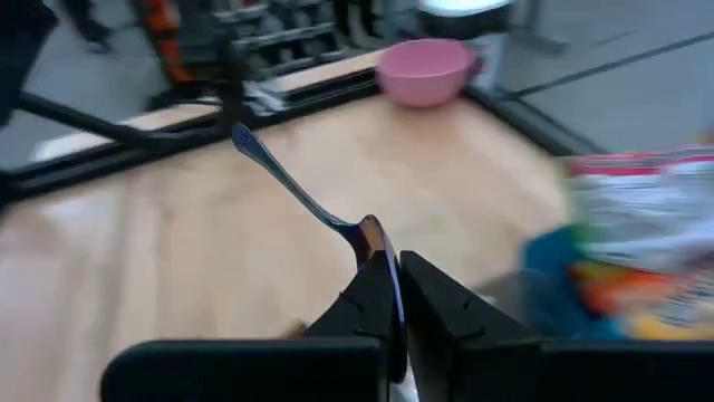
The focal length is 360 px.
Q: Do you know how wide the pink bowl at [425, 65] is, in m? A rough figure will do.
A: About 0.14 m.
